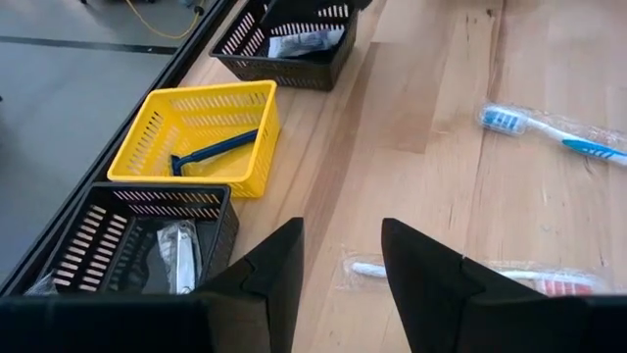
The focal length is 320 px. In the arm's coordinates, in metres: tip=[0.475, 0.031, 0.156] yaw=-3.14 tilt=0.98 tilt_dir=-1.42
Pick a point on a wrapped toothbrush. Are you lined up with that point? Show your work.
Wrapped toothbrush: at (529, 276)
Where the gripper would land if it went straight down: (376, 324)
Gap right in the picture ≈ 0.110 m
Gap up in the picture ≈ 0.025 m
Picture right, in the arm's axes = (cos(yaw), sin(yaw)) = (cos(-3.14), sin(-3.14)) = (-1.000, -0.002)
Picture up, in the arm's axes = (-sin(yaw), cos(yaw)) = (0.002, -1.000)
Move = gap right · picture right + gap up · picture up = 0.110 · (-1.000, -0.002) + 0.025 · (0.002, -1.000) = (-0.110, -0.025) m
Goal = tip + move = (0.475, 0.031) + (-0.110, -0.025) = (0.365, 0.006) m
Distance to move = √((-0.110)² + (-0.025)²) = 0.113 m
Lined up (within 0.02 m)? 0.113 ≥ 0.02, so no
